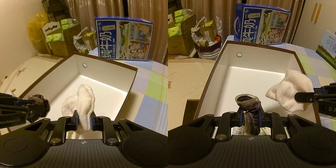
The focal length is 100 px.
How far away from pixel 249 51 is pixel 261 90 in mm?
139

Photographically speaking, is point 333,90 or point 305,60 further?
point 305,60

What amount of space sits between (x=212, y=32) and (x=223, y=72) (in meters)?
0.754

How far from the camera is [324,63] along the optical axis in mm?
539

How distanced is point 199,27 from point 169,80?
583 millimetres

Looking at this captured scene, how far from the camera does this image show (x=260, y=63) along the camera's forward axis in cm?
37.4

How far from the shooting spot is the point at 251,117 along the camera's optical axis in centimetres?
11.8

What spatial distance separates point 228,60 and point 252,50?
3.93 inches

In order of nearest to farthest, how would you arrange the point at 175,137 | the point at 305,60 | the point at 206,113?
1. the point at 175,137
2. the point at 206,113
3. the point at 305,60

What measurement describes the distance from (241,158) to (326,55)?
2.502 ft

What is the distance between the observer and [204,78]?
0.693 metres

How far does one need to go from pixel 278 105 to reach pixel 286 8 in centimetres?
133.2

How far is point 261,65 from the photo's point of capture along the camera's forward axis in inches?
14.95

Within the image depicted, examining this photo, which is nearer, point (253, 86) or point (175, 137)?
point (175, 137)

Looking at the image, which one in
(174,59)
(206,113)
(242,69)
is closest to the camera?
(206,113)

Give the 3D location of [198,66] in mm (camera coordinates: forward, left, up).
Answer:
(758, 454, 151)

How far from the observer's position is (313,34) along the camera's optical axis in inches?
32.38

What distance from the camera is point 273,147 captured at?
50mm

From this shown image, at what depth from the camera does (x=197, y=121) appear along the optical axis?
0.248ft

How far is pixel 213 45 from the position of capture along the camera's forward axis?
35.17 inches

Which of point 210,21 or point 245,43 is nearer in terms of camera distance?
point 245,43

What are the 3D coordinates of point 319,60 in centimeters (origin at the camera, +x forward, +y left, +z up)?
(54.6, -45.1, 15.4)

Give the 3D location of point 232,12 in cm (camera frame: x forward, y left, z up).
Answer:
(110.7, 27.4, 98.6)
